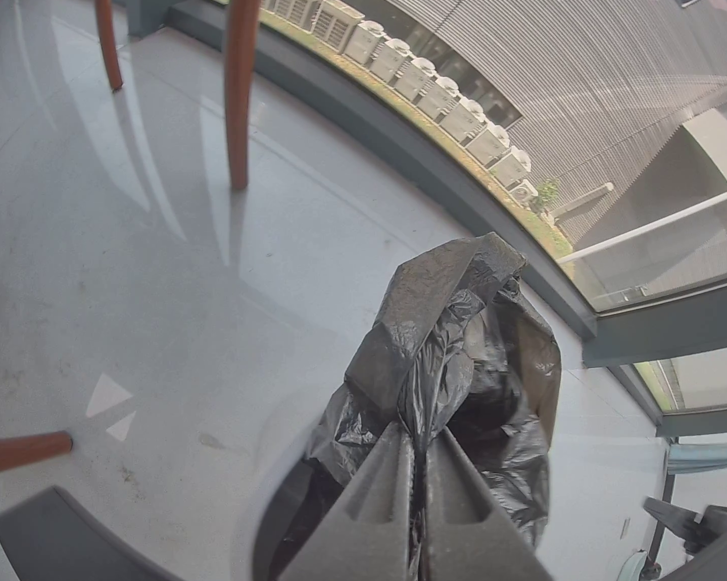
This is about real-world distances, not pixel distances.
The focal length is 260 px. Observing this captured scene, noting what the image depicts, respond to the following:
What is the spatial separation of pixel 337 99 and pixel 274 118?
0.117 m

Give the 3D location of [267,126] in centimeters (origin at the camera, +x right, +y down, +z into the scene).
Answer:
(-17.2, -27.5, 39.9)

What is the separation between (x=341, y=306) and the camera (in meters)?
0.379

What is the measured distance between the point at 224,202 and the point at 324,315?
0.703 ft

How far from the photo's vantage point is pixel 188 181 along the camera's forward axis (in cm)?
33.1

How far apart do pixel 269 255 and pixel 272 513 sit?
1.103 feet

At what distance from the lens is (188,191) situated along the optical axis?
0.329 metres

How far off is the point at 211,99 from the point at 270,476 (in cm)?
58.0

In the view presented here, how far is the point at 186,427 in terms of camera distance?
26.3cm

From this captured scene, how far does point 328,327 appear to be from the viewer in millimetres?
364

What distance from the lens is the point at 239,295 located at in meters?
0.328

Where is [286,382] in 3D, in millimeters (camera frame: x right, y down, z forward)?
(-100, 116, 324)

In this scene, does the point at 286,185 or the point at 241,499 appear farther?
the point at 286,185

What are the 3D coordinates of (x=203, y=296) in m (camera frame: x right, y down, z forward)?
(-0.201, 0.008, 0.310)

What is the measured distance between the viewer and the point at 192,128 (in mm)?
346

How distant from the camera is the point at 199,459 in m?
0.258

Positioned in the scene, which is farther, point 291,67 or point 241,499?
point 291,67

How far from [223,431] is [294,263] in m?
0.234

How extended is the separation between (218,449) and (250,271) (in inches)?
8.83

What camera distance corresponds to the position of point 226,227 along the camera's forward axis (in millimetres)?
341
